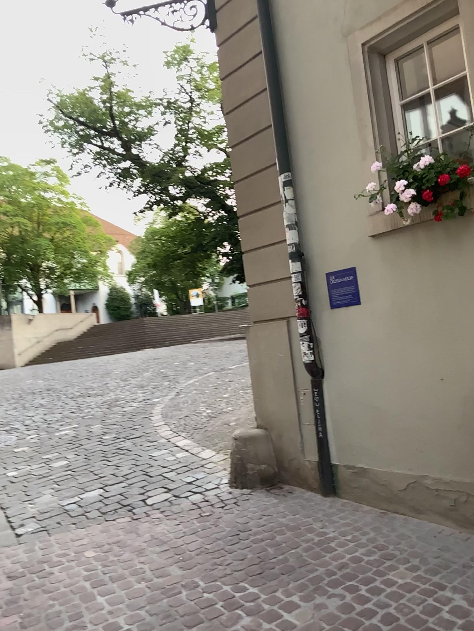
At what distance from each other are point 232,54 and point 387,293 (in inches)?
104

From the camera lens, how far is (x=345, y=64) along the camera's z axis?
3.76 meters

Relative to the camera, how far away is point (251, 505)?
402 centimetres

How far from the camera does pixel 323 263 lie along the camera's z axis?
405cm

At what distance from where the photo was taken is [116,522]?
3.88m

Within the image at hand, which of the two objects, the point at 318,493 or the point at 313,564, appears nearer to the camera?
the point at 313,564

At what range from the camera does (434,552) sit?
3023 millimetres

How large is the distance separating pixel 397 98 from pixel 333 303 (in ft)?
5.08

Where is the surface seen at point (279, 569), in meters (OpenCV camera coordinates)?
(0.23, 1.46, 3.00)

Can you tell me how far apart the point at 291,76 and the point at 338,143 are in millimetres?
729

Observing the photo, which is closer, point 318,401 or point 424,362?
point 424,362

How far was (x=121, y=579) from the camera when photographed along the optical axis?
3.04m

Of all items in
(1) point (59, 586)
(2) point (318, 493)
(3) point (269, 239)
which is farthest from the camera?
(3) point (269, 239)

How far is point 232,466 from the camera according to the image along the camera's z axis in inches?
177

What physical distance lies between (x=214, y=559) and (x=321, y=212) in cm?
254

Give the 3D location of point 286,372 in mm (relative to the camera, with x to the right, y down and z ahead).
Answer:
(401, 485, 4355)

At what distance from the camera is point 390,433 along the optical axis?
3.67 meters

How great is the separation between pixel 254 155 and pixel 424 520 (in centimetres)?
308

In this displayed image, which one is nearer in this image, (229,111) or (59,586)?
(59,586)

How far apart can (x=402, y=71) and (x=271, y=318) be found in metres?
2.10

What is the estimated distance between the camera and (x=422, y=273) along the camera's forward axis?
134 inches

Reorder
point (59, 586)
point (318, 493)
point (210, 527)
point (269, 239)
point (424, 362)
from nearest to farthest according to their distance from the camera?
point (59, 586)
point (424, 362)
point (210, 527)
point (318, 493)
point (269, 239)

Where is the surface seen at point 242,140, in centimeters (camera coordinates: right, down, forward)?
(4, -153, 465)
